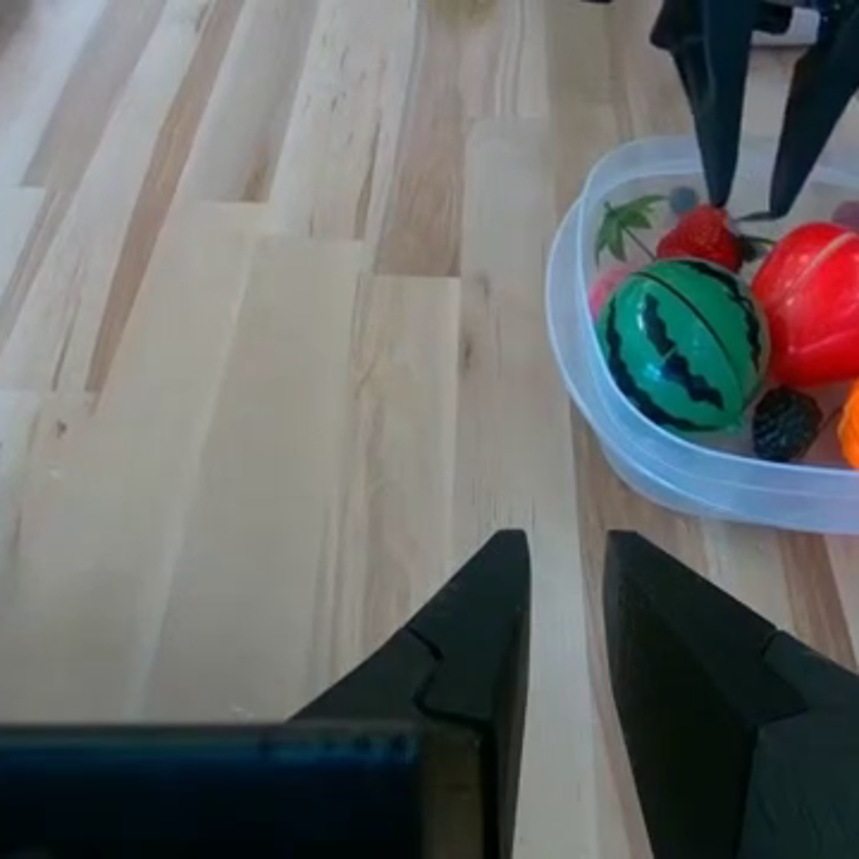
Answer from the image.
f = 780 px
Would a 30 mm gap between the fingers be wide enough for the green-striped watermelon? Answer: No
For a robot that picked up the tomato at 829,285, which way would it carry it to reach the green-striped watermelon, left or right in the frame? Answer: Left
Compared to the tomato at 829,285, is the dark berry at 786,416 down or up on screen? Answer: Down
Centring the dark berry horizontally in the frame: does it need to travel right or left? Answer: Left
